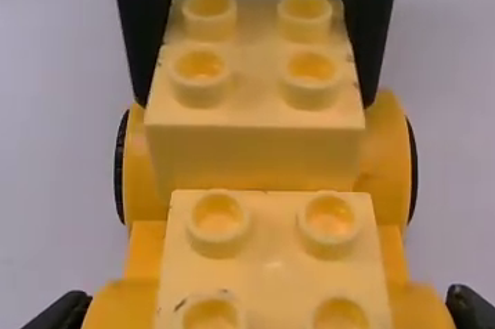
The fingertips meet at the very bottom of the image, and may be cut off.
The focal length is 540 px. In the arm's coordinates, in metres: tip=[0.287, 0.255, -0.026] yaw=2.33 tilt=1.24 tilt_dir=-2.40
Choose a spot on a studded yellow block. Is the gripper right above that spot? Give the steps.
Studded yellow block: at (257, 148)
Spot straight below the gripper: (265, 319)
Gap right in the picture ≈ -0.003 m
Gap up in the picture ≈ 0.015 m
Picture right, in the arm's axes = (cos(yaw), sin(yaw)) = (cos(2.33), sin(2.33)) = (-0.688, 0.725)
Picture up, in the arm's axes = (-sin(yaw), cos(yaw)) = (-0.725, -0.688)
Move = gap right · picture right + gap up · picture up = -0.003 · (-0.688, 0.725) + 0.015 · (-0.725, -0.688) = (-0.009, -0.012) m
New position = tip + move = (0.287, 0.255) + (-0.009, -0.012) = (0.278, 0.243) m
Distance to move = √((-0.009)² + (-0.012)²) = 0.015 m
Lined up (within 0.02 m)? 0.015 < 0.02, so yes
